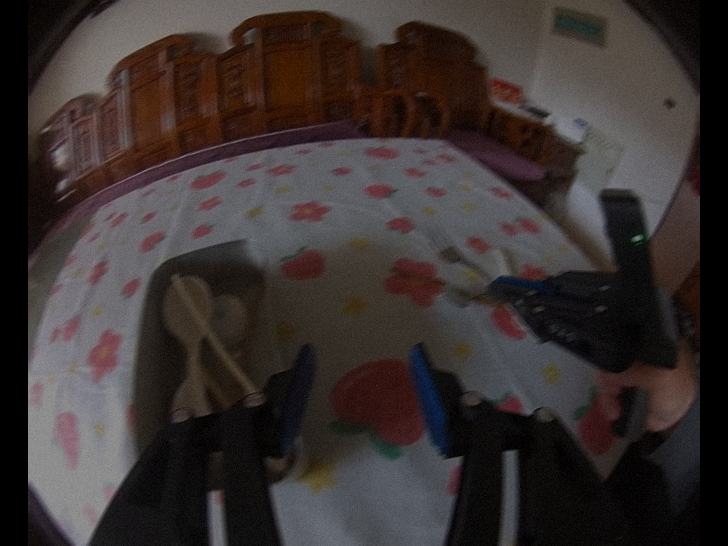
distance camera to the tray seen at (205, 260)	22.1 centimeters.
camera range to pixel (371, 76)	98.2 centimeters.
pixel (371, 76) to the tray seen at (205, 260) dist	129.5 centimeters.
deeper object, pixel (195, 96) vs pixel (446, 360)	Pixel (195, 96).
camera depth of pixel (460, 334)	23.6 centimeters.
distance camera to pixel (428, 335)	23.4 centimeters.
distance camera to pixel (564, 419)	17.1 centimeters.
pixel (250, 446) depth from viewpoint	5.5 centimeters.
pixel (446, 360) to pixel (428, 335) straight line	3.0 centimeters.
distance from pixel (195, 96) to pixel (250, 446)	135.2 centimeters.
